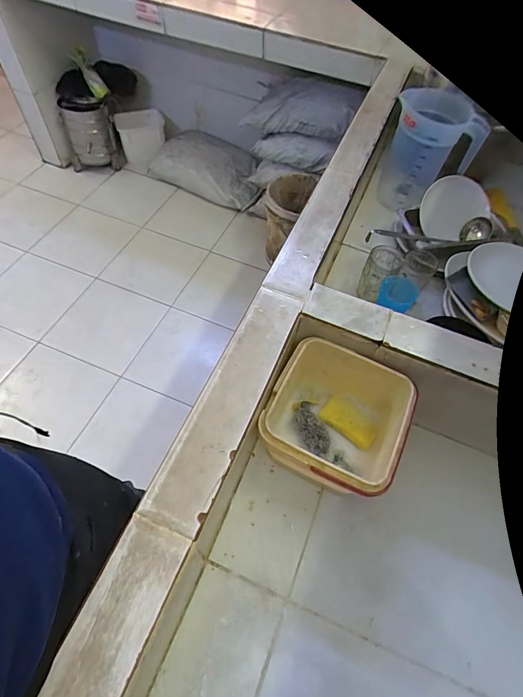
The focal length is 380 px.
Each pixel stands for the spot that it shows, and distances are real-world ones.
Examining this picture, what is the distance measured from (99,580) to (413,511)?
537 millimetres

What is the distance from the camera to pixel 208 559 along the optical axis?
61.7cm

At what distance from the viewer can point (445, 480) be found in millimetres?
722

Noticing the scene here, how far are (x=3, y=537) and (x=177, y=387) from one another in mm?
1359

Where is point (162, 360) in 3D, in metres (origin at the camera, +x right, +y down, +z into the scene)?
(-0.440, 0.054, 1.689)

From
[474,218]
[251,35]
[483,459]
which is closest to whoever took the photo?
[483,459]

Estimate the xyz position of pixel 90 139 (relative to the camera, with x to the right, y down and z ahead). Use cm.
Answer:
(-105.8, -128.8, 234.2)

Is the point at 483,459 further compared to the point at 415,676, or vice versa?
the point at 483,459

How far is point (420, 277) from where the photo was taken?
34.67 inches

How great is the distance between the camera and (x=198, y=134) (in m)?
2.381

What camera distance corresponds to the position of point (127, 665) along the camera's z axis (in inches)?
14.93

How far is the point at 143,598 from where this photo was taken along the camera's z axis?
410 millimetres

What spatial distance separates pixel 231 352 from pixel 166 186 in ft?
7.459

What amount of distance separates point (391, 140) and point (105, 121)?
199.3 cm

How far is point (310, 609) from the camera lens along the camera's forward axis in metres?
0.593

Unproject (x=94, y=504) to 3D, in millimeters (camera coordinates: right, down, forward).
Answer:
(-250, 235, 569)

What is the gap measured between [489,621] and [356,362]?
1.487 ft

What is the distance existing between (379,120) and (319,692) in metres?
1.203

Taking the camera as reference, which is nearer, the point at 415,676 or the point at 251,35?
the point at 415,676

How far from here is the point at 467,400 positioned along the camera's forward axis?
2.132 ft

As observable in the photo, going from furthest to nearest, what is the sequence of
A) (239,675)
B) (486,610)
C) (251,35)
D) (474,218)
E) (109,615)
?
(251,35)
(474,218)
(486,610)
(239,675)
(109,615)

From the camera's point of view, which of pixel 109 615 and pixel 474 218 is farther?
pixel 474 218

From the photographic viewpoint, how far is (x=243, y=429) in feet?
1.696
